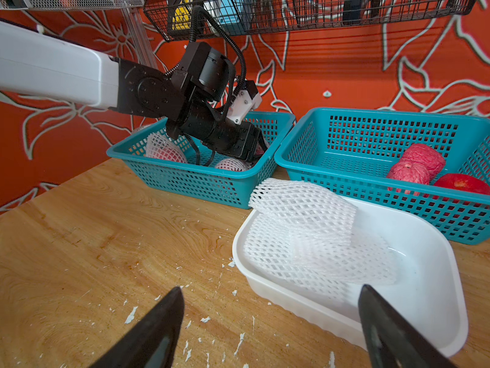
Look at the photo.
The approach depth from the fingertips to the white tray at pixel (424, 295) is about 10.3 cm.
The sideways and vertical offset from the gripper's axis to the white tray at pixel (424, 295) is 18.3 cm right and 14.0 cm down.
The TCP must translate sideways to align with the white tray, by 18.3 cm right.
